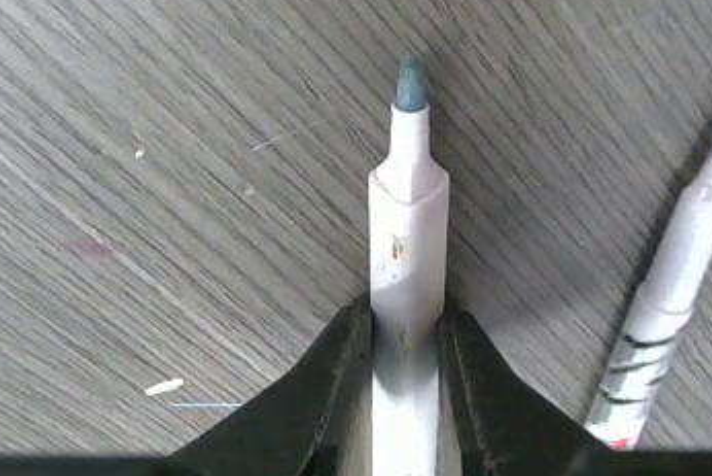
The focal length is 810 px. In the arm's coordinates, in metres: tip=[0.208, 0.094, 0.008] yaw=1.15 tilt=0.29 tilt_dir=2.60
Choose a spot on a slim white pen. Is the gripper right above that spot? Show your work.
Slim white pen: pixel (408, 186)
Spot straight below the gripper: (405, 324)
Error right in the image ≈ 0.000 m
Error up in the image ≈ 0.034 m
Image right, in the arm's axes = (cos(yaw), sin(yaw)) = (cos(1.15), sin(1.15)) = (0.408, 0.913)
Image up, in the arm's axes = (-sin(yaw), cos(yaw)) = (-0.913, 0.408)
Move = error right · image right + error up · image up = 0.000 · (0.408, 0.913) + 0.034 · (-0.913, 0.408) = (-0.031, 0.014) m
Target = tip + move = (0.208, 0.094) + (-0.031, 0.014) = (0.177, 0.108) m
Length of the move = √((-0.031)² + 0.014²) = 0.034 m
Lined up (within 0.02 m)? 0.034 ≥ 0.02, so no
